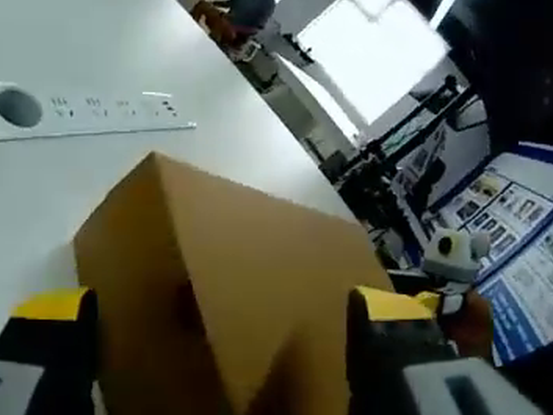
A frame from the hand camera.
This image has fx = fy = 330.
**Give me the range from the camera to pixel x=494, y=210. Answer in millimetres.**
3090 mm

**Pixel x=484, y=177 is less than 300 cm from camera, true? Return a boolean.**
false

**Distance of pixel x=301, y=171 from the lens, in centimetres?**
71.5 cm

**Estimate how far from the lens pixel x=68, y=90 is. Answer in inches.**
9.5 in

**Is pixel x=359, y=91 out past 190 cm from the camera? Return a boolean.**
true

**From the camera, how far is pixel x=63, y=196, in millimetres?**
189 mm

